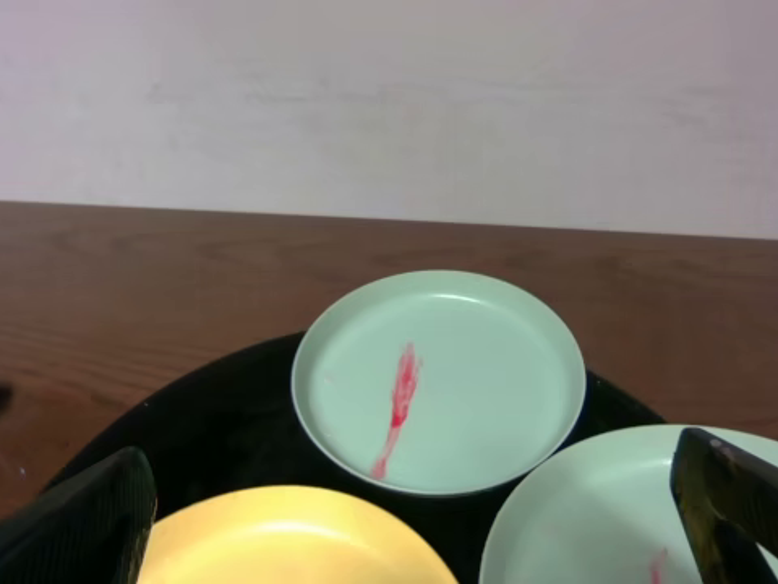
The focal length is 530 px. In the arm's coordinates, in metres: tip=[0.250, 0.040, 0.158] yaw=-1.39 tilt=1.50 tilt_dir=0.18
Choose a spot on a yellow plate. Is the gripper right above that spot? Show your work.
Yellow plate: at (269, 534)
Spot straight below the gripper: below the image
Gap right in the image ~ -0.070 m
Gap up in the image ~ 0.107 m
Image right, in the arm's axes = (cos(yaw), sin(yaw)) = (cos(-1.39), sin(-1.39)) = (0.180, -0.984)
Image up, in the arm's axes = (-sin(yaw), cos(yaw)) = (0.984, 0.180)
Move = gap right * image right + gap up * image up = -0.070 * (0.180, -0.984) + 0.107 * (0.984, 0.180) = (0.093, 0.088) m
Target = tip + move = (0.250, 0.040) + (0.093, 0.088) = (0.343, 0.128) m
Distance to move = sqrt(0.093**2 + 0.088**2) = 0.128 m
Lined up (within 0.02 m)? 0.128 >= 0.02, so no
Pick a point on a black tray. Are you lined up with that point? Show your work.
Black tray: at (219, 437)
Spot straight below the gripper: below the image
Gap right in the image ~ -0.117 m
Gap up in the image ~ 0.177 m
Image right, in the arm's axes = (cos(yaw), sin(yaw)) = (cos(-1.39), sin(-1.39)) = (0.180, -0.984)
Image up, in the arm's axes = (-sin(yaw), cos(yaw)) = (0.984, 0.180)
Move = gap right * image right + gap up * image up = -0.117 * (0.180, -0.984) + 0.177 * (0.984, 0.180) = (0.153, 0.147) m
Target = tip + move = (0.250, 0.040) + (0.153, 0.147) = (0.403, 0.187) m
Distance to move = sqrt(0.153**2 + 0.147**2) = 0.212 m
Lined up (within 0.02 m)? 0.212 >= 0.02, so no
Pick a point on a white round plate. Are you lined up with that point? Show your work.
White round plate: at (451, 333)
Spot straight below the gripper: below the image
Gap right in the image ~ 0.034 m
Gap up in the image ~ 0.253 m
Image right, in the arm's axes = (cos(yaw), sin(yaw)) = (cos(-1.39), sin(-1.39)) = (0.180, -0.984)
Image up, in the arm's axes = (-sin(yaw), cos(yaw)) = (0.984, 0.180)
Move = gap right * image right + gap up * image up = 0.034 * (0.180, -0.984) + 0.253 * (0.984, 0.180) = (0.255, 0.012) m
Target = tip + move = (0.250, 0.040) + (0.255, 0.012) = (0.505, 0.052) m
Distance to move = sqrt(0.255**2 + 0.012**2) = 0.255 m
Lined up (within 0.02 m)? 0.255 >= 0.02, so no
